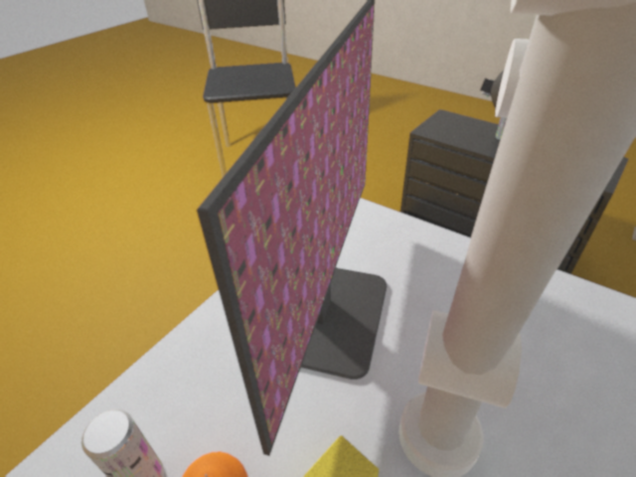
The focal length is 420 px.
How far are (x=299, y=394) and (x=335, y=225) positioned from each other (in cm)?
25.4

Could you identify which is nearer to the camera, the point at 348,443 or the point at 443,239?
the point at 348,443

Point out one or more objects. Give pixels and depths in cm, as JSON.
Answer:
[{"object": "monitor", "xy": [298, 235], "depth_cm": 43.5}, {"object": "can", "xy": [120, 446], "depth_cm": 44.1}]

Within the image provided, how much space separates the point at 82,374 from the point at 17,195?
1.320 meters

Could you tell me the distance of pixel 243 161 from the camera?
282 mm

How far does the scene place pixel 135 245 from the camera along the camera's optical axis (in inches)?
73.68

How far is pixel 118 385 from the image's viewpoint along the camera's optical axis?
639mm

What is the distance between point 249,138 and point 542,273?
2.475 metres

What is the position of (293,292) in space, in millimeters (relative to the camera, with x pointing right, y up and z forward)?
(-26, -58, 452)

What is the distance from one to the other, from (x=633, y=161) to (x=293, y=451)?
2543mm

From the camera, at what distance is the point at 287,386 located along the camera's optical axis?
49.3cm

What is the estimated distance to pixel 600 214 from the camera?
1355mm

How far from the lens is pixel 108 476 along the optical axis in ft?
1.534

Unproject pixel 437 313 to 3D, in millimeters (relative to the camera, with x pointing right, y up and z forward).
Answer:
(125, -79, 441)

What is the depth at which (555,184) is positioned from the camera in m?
0.219

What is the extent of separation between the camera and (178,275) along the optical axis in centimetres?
172.4

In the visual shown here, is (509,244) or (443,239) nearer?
(509,244)

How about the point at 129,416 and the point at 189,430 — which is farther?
the point at 189,430
